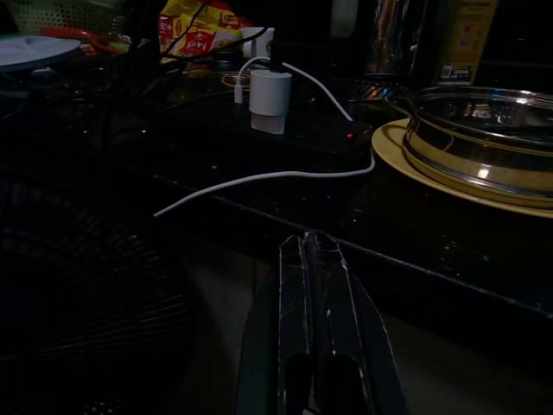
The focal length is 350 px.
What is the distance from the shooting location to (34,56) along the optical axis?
1.991 feet

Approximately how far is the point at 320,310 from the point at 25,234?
286 mm

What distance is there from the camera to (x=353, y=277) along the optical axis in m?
0.09

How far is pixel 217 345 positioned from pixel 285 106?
0.900 ft

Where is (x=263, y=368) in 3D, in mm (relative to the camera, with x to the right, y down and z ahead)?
(-3, 30, 65)

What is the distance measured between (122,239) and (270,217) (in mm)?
137

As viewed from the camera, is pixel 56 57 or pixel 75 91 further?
pixel 56 57

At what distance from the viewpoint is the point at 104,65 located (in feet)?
2.07

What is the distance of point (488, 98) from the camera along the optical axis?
0.34 m

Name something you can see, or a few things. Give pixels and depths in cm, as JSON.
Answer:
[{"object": "power strip", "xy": [294, 133], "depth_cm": 31.5}]

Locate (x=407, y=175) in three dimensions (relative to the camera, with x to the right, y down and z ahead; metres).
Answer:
(0.108, -0.025, 0.303)

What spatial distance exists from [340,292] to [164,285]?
276 mm

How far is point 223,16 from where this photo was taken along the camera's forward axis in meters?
0.64

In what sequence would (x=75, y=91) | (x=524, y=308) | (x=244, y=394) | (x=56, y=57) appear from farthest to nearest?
(x=56, y=57), (x=75, y=91), (x=524, y=308), (x=244, y=394)

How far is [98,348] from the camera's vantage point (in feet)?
1.07

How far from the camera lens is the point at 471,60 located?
0.51m

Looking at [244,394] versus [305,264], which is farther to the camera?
[305,264]

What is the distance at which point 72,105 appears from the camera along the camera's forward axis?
447mm
